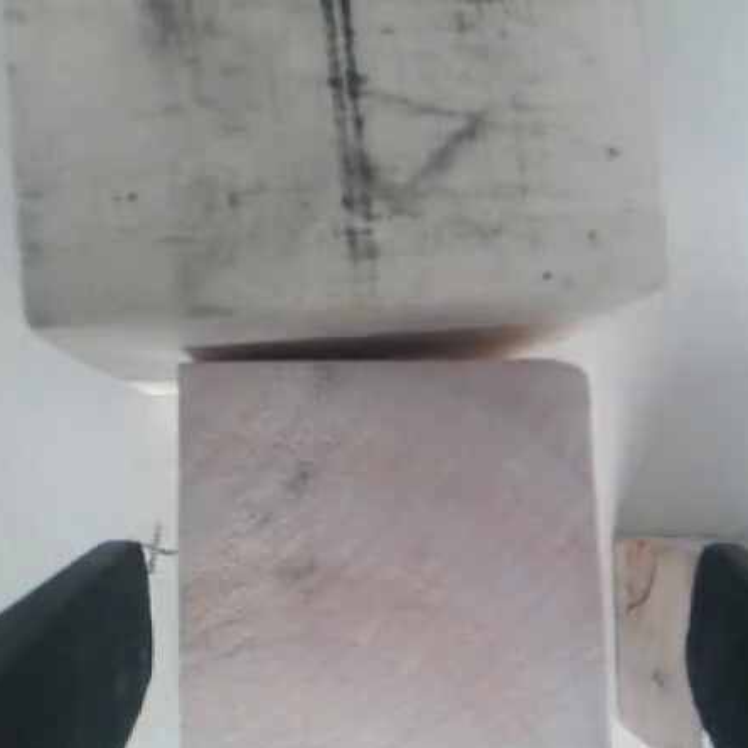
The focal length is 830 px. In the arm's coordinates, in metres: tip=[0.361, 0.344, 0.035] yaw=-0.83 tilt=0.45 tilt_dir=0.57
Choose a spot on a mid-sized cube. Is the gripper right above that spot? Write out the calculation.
Mid-sized cube: at (386, 580)
Going straight down, the gripper lands at: (414, 592)
Gap right in the image ≈ -0.005 m
Gap up in the image ≈ 0.003 m
Image right, in the arm's axes = (cos(yaw), sin(yaw)) = (cos(-0.83), sin(-0.83)) = (0.675, -0.738)
Image up, in the arm's axes = (-sin(yaw), cos(yaw)) = (0.738, 0.675)
Move = gap right * image right + gap up * image up = -0.005 * (0.675, -0.738) + 0.003 * (0.738, 0.675) = (-0.001, 0.006) m
New position = tip + move = (0.361, 0.344) + (-0.001, 0.006) = (0.360, 0.350) m
Distance to move = sqrt((-0.001)^2 + 0.006^2) = 0.006 m
Lined up (within 0.02 m)? 0.006 < 0.02, so yes
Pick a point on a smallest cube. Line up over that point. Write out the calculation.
Smallest cube: at (649, 649)
Going straight down, the gripper lands at: (414, 592)
Gap right in the image ≈ 0.050 m
Gap up in the image ≈ -0.019 m
Image right, in the arm's axes = (cos(yaw), sin(yaw)) = (cos(-0.83), sin(-0.83)) = (0.675, -0.738)
Image up, in the arm's axes = (-sin(yaw), cos(yaw)) = (0.738, 0.675)
Move = gap right * image right + gap up * image up = 0.050 * (0.675, -0.738) + (-0.019) * (0.738, 0.675) = (0.020, -0.050) m
New position = tip + move = (0.361, 0.344) + (0.020, -0.050) = (0.381, 0.294) m
Distance to move = sqrt(0.020^2 + (-0.050)^2) = 0.054 m
Lined up before moving (within 0.02 m)? 0.054 >= 0.02, so no
